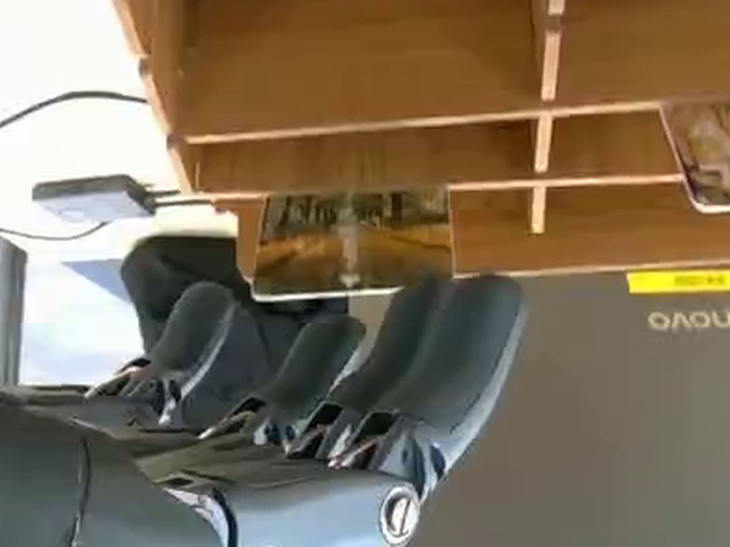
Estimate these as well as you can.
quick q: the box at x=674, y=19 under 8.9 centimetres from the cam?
No.

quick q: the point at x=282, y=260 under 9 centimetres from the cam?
No.

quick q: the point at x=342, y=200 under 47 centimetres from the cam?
Yes.

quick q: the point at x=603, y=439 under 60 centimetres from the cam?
Yes.

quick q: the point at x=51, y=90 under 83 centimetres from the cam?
Yes.

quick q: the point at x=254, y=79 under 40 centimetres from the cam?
Yes.

